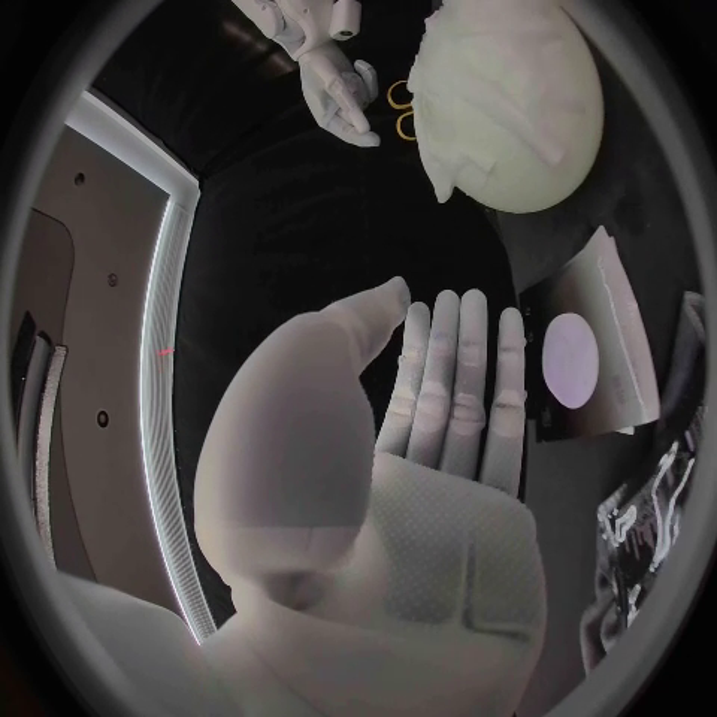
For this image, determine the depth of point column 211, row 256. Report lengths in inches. That's 35.4 in.
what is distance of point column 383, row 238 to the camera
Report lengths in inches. The depth is 25.4 in.
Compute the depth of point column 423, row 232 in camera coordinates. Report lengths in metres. Looks like 0.608 m.
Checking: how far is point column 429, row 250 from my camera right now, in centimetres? Depth: 60.6 cm.
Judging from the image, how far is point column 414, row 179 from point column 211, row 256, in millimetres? It comes to 1062 mm.
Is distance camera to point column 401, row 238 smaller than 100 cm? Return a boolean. true
